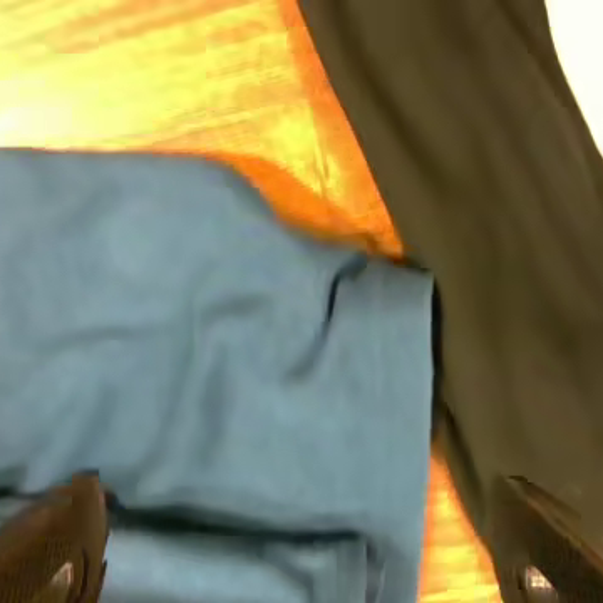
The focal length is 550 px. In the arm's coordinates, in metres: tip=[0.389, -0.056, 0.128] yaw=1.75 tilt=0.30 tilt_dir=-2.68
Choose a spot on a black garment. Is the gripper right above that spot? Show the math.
Black garment: at (593, 401)
Going straight down, the gripper lands at: (337, 338)
Error right in the image ≈ 0.100 m
Error up in the image ≈ -0.019 m
Image right, in the arm's axes = (cos(yaw), sin(yaw)) = (cos(1.75), sin(1.75)) = (-0.178, 0.984)
Image up, in the arm's axes = (-sin(yaw), cos(yaw)) = (-0.984, -0.178)
Move = error right × image right + error up × image up = 0.100 × (-0.178, 0.984) + (-0.019) × (-0.984, -0.178) = (0.001, 0.102) m
Goal = tip + move = (0.389, -0.056) + (0.001, 0.102) = (0.390, 0.046) m
Distance to move = √(0.001² + 0.102²) = 0.102 m
Lined up (within 0.02 m)? 0.102 ≥ 0.02, so no
